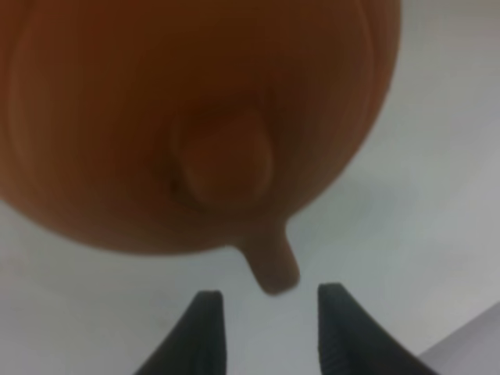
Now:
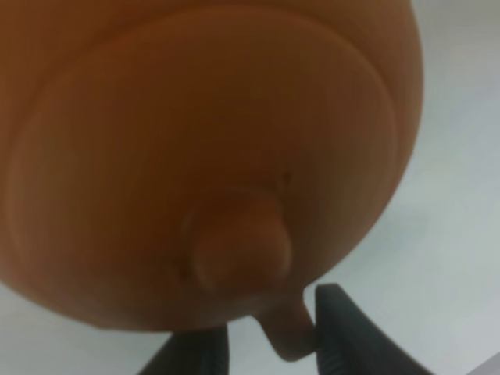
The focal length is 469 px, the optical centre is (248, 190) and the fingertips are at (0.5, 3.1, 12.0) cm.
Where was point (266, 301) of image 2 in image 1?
[250, 225]
